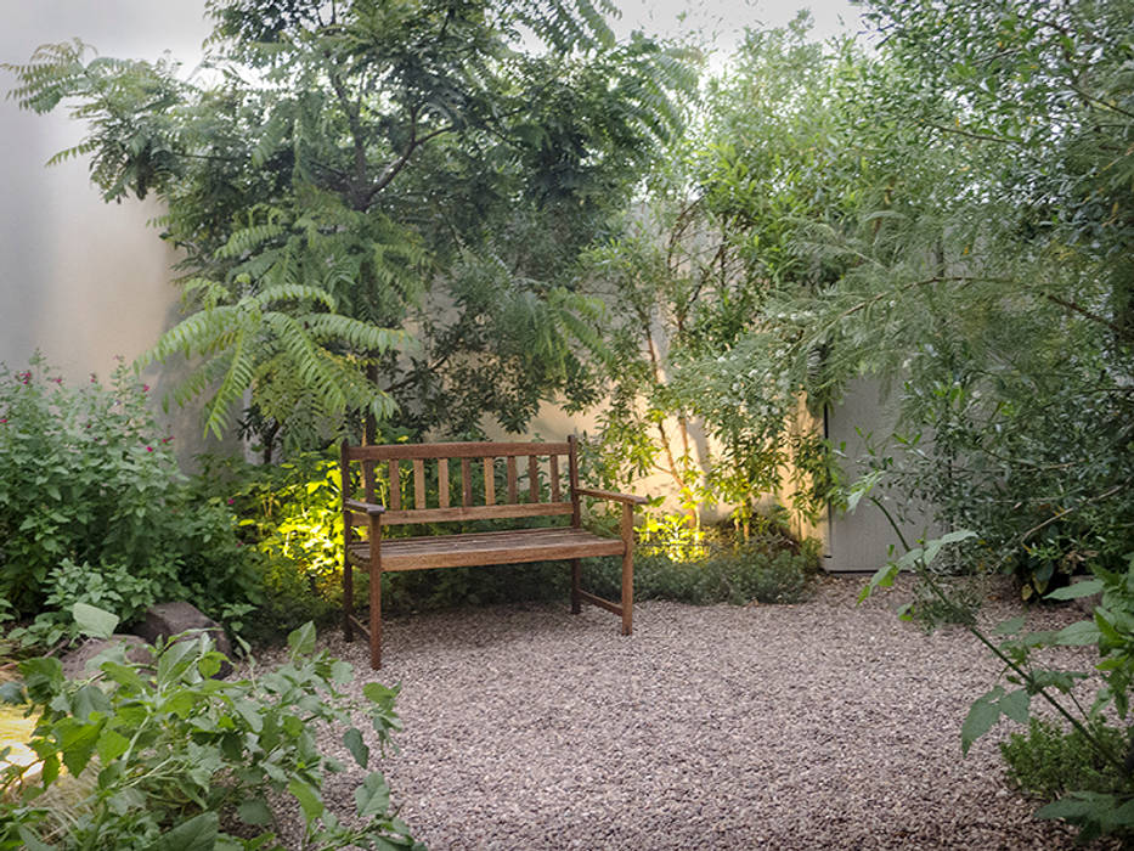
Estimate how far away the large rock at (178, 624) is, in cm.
316.4
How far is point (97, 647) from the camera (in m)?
2.801
